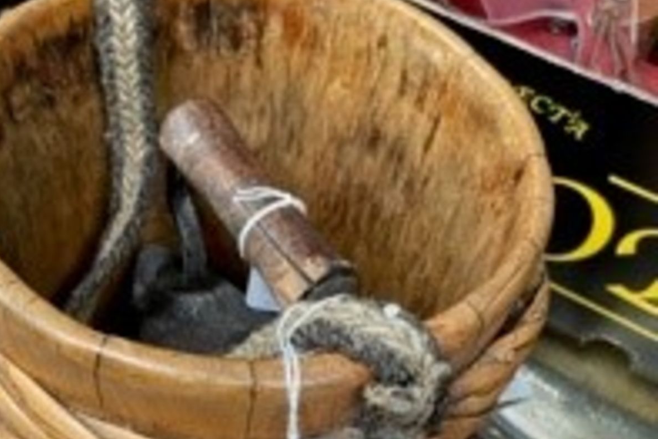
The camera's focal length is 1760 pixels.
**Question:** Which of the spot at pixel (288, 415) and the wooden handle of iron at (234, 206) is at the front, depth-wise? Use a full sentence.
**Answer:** Between the spot at pixel (288, 415) and the wooden handle of iron at (234, 206), the one closer to the camera is the spot at pixel (288, 415).

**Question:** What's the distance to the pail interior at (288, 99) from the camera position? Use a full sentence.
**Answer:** In this image, the depth of the pail interior at (288, 99) is roughly 81.1 centimeters.

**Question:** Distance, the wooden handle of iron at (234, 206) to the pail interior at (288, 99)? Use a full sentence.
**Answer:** Measured point to point, the wooden handle of iron at (234, 206) and the pail interior at (288, 99) are 10.5 centimeters apart.

